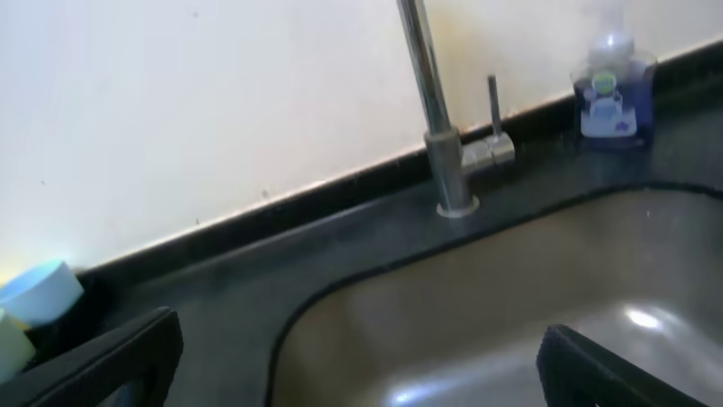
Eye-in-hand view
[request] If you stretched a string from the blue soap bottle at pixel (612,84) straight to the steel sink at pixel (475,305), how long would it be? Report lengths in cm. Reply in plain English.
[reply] The straight-line distance between the blue soap bottle at pixel (612,84) and the steel sink at pixel (475,305) is 29 cm.
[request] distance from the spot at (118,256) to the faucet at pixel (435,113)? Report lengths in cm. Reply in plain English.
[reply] As the crow flies, the spot at (118,256) to the faucet at pixel (435,113) is 46 cm.
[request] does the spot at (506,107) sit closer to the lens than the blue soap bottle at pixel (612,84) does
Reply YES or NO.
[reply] NO
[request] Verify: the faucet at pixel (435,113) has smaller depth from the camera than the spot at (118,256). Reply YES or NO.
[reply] YES
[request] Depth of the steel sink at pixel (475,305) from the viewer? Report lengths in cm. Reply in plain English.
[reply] The steel sink at pixel (475,305) is at a depth of 41 cm.
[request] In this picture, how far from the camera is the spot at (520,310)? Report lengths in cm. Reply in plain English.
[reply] The spot at (520,310) is at a depth of 42 cm.
